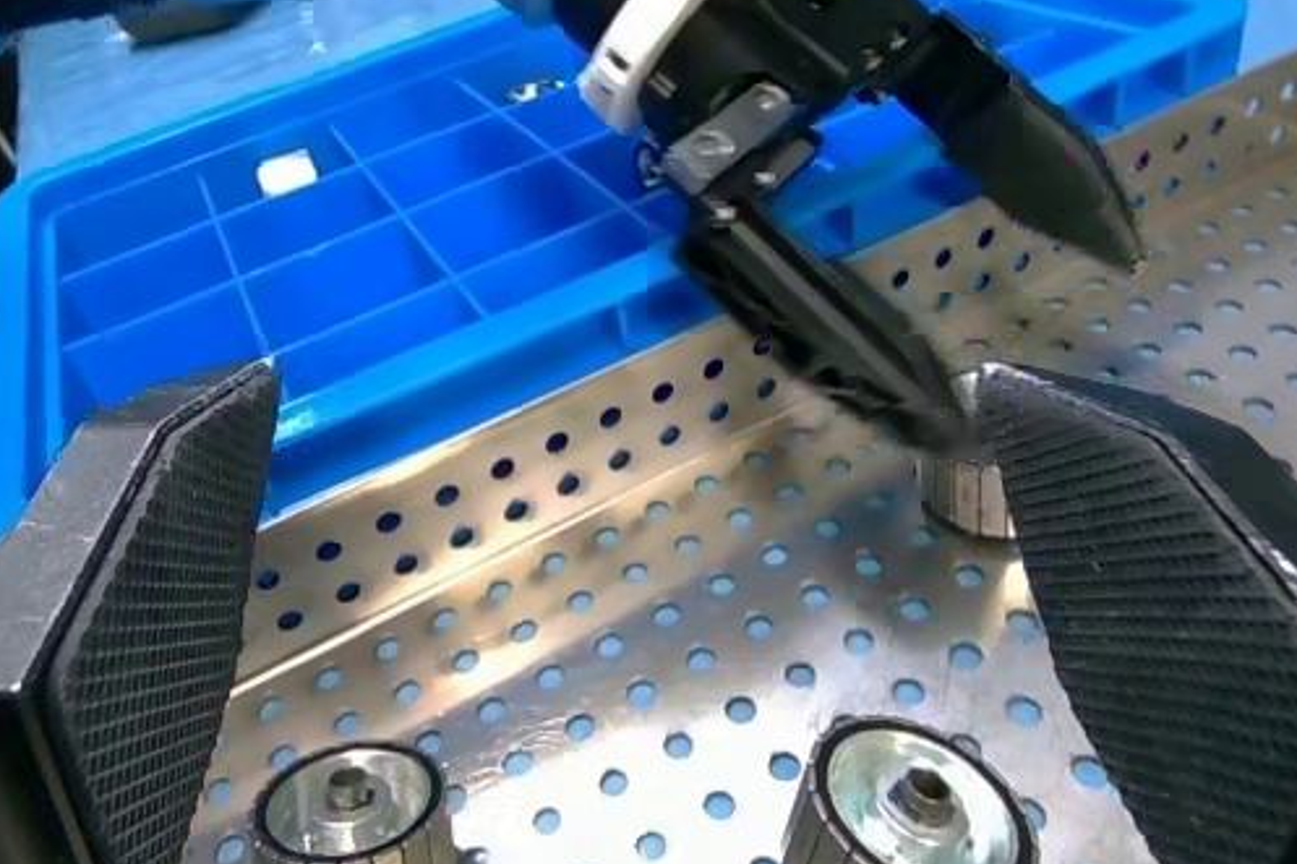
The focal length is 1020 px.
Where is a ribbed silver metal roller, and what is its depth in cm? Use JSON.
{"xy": [906, 828], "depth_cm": 15.0}
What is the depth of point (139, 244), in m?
0.39
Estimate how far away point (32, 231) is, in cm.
34.5
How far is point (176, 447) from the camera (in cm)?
7.6
